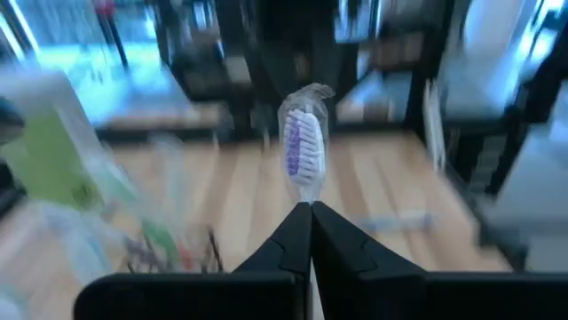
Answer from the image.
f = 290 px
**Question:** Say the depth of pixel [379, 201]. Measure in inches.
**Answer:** approximately 17.4 inches

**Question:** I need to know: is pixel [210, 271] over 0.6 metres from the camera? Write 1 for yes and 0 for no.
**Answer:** 0

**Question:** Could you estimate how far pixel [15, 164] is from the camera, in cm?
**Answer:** approximately 36.7 centimetres

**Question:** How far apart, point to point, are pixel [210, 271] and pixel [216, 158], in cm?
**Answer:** approximately 32.8 centimetres

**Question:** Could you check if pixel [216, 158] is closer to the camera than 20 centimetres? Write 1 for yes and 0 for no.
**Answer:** 0

